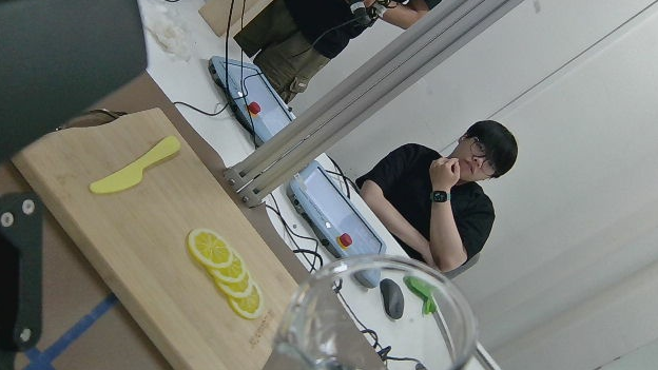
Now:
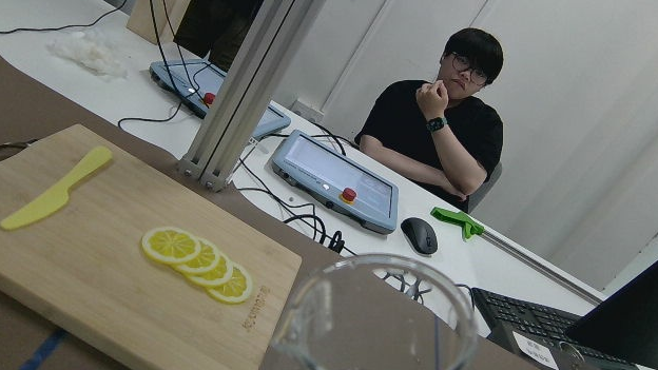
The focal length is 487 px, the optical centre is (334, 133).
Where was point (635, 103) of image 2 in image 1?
[617, 240]
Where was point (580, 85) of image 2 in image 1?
[573, 205]
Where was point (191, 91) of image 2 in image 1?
[239, 94]
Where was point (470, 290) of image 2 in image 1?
[417, 365]
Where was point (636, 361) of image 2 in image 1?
out of view
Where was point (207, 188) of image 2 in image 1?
[243, 201]
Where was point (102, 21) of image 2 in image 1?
[182, 1]
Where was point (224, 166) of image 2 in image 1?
[265, 187]
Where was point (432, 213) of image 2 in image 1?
[405, 280]
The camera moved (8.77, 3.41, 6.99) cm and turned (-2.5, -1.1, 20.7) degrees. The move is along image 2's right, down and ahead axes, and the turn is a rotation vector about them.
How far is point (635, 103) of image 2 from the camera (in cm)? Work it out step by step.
In image 1: (617, 240)
Lens distortion: small
Corrected for the turn = (617, 240) rotated by (2.5, 1.1, -20.7) degrees = (644, 110)
Disparity in x = 644 - 635 = 9 px, too small to triangulate
Depth ~ 239.7 cm
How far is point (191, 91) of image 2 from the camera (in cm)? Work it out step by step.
In image 1: (239, 94)
Lens distortion: small
Corrected for the turn = (239, 94) rotated by (2.5, 1.1, -20.7) degrees = (237, 108)
Disparity in x = 237 - 191 = 46 px
Pixels from centre = 237 - 334 = -97 px
Depth = (focal length * move right - pixels from centre * move ahead) / disparity = (487 * 8.77 - (-97) * 6.99) / 46 = (4270.99 - (-678.03)) / 46 = 4949.02 / 46 = 107.6 cm
